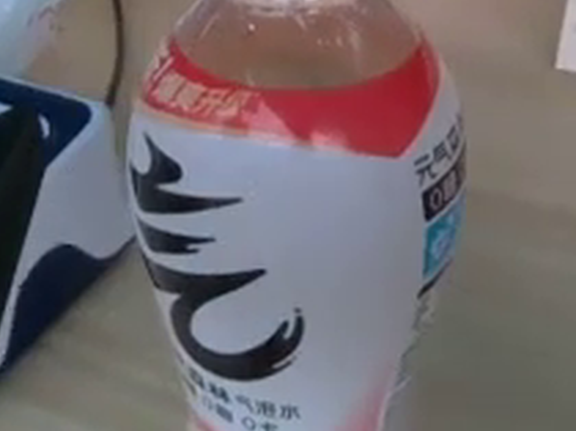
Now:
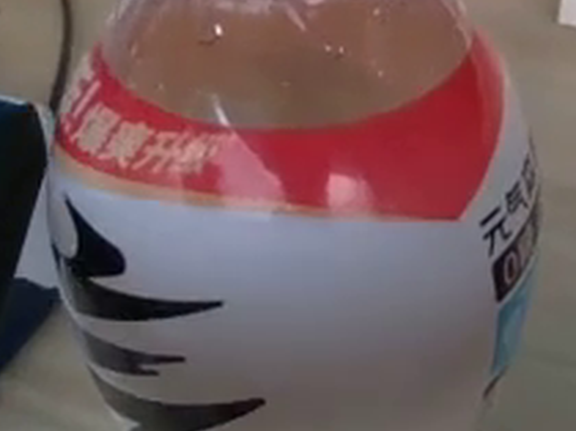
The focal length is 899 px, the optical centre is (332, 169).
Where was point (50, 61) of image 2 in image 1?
[106, 69]
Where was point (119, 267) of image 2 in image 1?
[177, 176]
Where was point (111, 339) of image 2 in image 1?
[166, 228]
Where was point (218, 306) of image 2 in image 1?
[239, 201]
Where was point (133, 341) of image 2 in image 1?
[181, 228]
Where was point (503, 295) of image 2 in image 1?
[430, 216]
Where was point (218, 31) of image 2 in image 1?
[251, 28]
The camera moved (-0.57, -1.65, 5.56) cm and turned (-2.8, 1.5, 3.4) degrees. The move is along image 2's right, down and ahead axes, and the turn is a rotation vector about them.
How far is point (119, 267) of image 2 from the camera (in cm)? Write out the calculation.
Same point in image 1: (177, 176)
Lens distortion: small
With the camera's turn undone = (177, 176) rotated by (2.8, -1.5, -3.4) degrees = (152, 142)
Disparity in y = 142 - 267 = -125 px
Pixels from centre = 142 - 169 = -27 px
Depth = (focal length * move down - pixels from centre * move ahead) / disparity = (899 * (-1.65) - (-27) * 5.56) / (-125) = (-1483.35 - (-150.12)) / (-125) = -1333.23 / (-125) = 10.7 cm
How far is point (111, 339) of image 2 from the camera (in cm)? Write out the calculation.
Same point in image 1: (166, 228)
Lens distortion: small
With the camera's turn undone = (166, 228) rotated by (2.8, -1.5, -3.4) degrees = (144, 195)
Disparity in y = 195 - 339 = -144 px
Pixels from centre = 195 - 169 = 26 px
Depth = (focal length * move down - pixels from centre * move ahead) / disparity = (899 * (-1.65) - 26 * 5.56) / (-144) = (-1483.35 - 144.56) / (-144) = -1627.91 / (-144) = 11.3 cm
